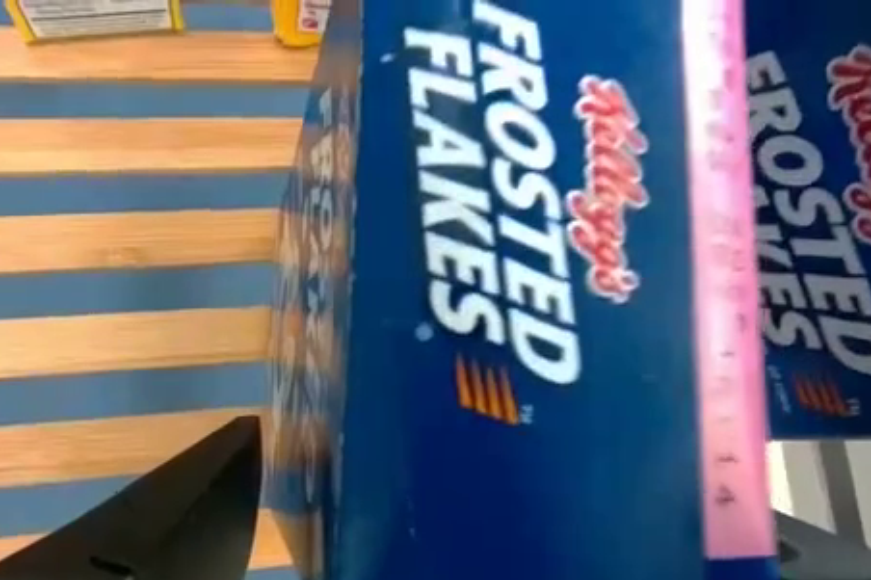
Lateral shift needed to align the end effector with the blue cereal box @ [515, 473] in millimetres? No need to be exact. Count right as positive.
+3
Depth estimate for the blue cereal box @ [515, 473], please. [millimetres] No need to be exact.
54
